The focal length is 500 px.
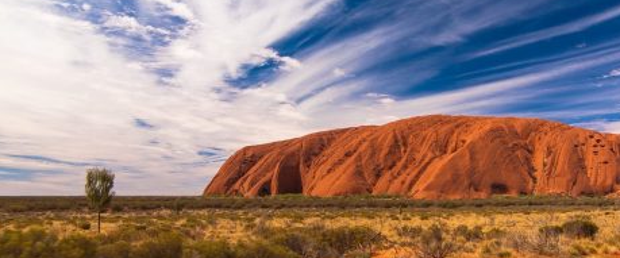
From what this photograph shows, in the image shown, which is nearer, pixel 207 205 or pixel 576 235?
pixel 576 235

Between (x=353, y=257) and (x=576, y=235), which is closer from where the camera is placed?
(x=353, y=257)

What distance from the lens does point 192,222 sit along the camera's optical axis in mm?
33018

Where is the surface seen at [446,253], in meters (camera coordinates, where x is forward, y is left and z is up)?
(14.74, -4.05, -3.69)

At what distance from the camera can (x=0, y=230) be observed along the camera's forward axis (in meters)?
26.9

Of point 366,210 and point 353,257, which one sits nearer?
point 353,257

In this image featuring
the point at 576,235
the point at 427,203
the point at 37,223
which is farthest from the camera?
the point at 427,203

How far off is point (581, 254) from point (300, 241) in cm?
883

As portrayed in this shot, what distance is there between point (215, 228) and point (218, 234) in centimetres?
337

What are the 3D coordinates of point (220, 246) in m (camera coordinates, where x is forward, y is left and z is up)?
(10.65, 1.85, -2.46)

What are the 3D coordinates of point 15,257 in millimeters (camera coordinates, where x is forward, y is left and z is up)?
(8044, 4524, -1980)

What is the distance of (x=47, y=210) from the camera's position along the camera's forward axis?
188 feet

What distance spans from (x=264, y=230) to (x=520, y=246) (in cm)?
1068

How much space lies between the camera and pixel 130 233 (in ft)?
49.2

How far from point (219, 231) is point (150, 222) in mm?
8985

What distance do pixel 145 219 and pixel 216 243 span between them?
29949 mm

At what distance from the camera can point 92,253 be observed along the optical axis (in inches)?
355

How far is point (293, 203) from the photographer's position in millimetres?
69164

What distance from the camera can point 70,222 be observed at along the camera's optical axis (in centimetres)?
3531

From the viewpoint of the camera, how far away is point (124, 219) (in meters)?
38.7

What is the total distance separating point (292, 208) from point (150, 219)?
73.6 ft

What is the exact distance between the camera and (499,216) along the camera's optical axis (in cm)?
3710

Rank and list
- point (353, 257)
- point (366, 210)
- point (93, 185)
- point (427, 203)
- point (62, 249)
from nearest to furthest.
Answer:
point (62, 249), point (353, 257), point (93, 185), point (366, 210), point (427, 203)
